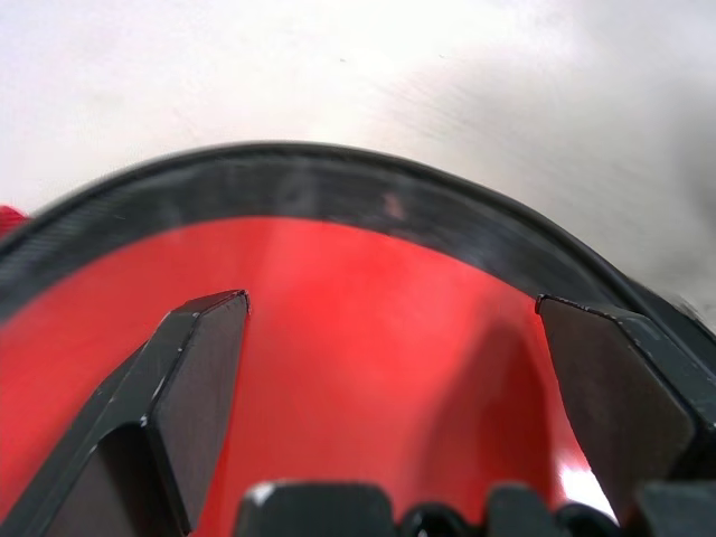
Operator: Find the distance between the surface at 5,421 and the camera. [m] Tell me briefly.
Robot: Approximately 0.095 m.
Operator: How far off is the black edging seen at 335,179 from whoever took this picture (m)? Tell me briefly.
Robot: Around 0.127 m.
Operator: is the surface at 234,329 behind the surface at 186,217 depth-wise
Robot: no
